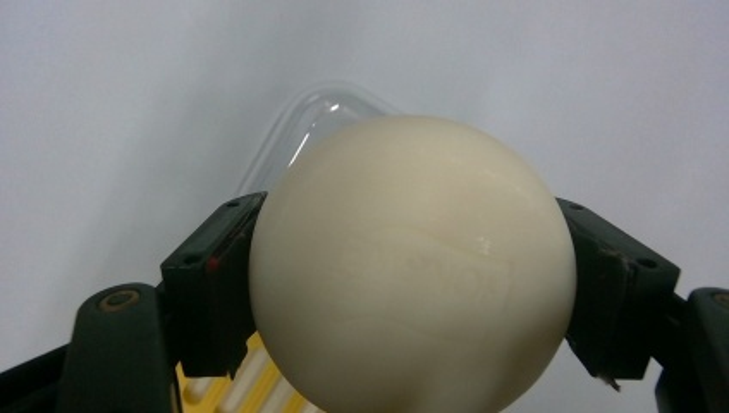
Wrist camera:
| more remote of pixel (x=581, y=267) and the yellow tray @ (x=250, y=388) | The yellow tray @ (x=250, y=388). |
| pixel (x=551, y=379) camera range | 7 inches. |
| direct distance the yellow tray @ (x=250, y=388)–the cream-white egg @ (x=413, y=265) | 6 inches. |
| pixel (x=551, y=379)–pixel (x=581, y=267) distance | 5 inches. |
| camera-to-pixel (x=59, y=135) distance | 7 inches. |
| viewer distance to pixel (x=557, y=267) | 3 inches. |
| Euclidean distance pixel (x=59, y=135) to pixel (x=557, y=267) | 9 inches. |
